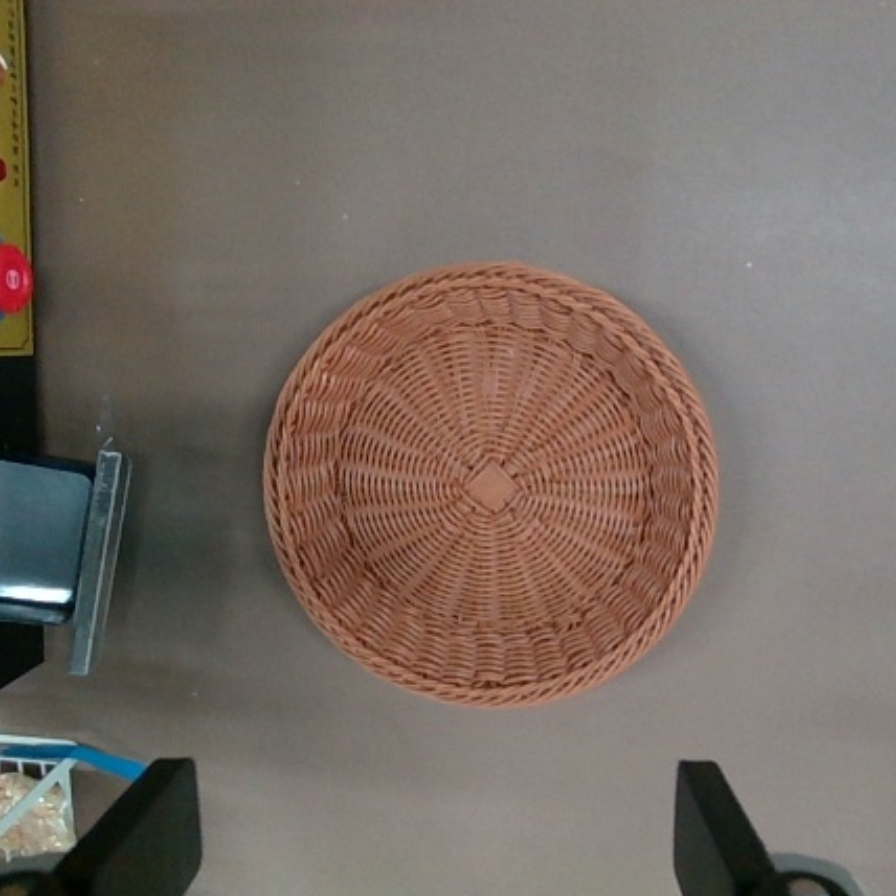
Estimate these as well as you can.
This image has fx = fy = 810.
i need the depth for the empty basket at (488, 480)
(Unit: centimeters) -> ~56.1 cm
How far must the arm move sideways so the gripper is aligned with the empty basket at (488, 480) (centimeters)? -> 0.4 cm right
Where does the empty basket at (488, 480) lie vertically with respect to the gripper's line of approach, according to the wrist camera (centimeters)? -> 0.8 cm up
